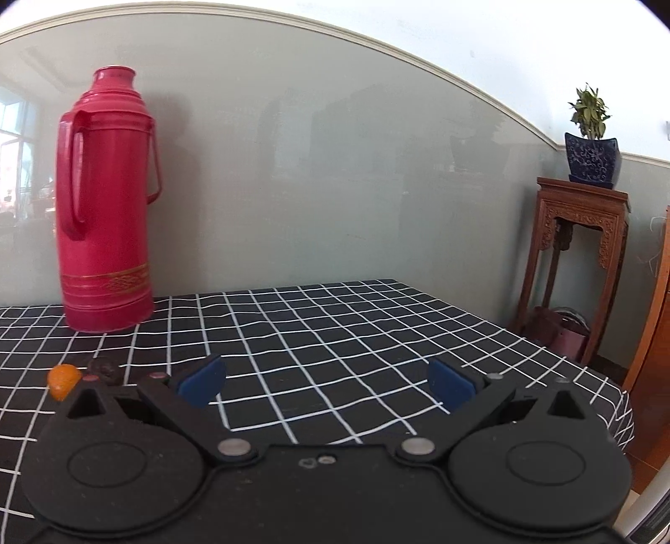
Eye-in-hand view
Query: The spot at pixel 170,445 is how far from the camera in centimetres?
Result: 5.2
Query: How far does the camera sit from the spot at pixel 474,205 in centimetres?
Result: 77.7
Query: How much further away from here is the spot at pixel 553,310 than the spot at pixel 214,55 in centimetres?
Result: 48.6
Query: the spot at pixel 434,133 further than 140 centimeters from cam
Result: No
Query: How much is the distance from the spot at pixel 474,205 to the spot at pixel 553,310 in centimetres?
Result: 51.6
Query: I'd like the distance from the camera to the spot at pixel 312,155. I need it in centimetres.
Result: 54.2
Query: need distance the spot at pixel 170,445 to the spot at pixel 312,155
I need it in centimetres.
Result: 56.0
